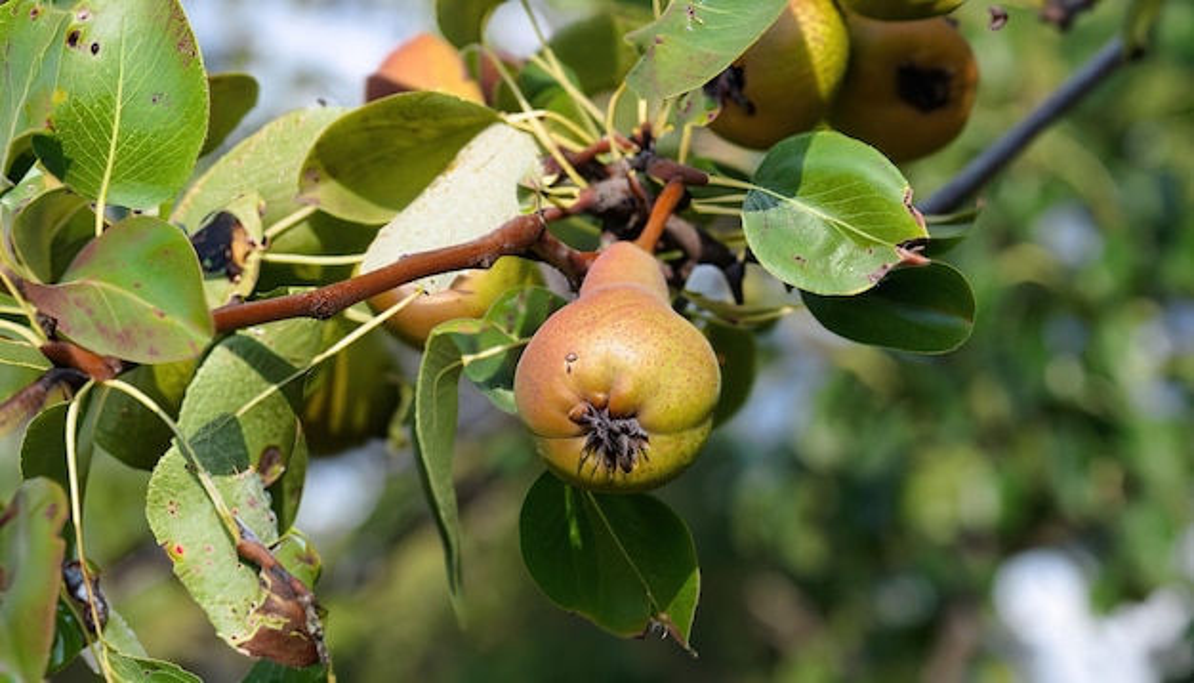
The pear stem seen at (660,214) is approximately 0.6 cm in width.
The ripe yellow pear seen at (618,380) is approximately 5.3 cm in width.
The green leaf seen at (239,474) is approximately 4.1 cm in width.
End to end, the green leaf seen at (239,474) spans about 8.5 cm.
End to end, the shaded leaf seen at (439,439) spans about 7.3 cm.
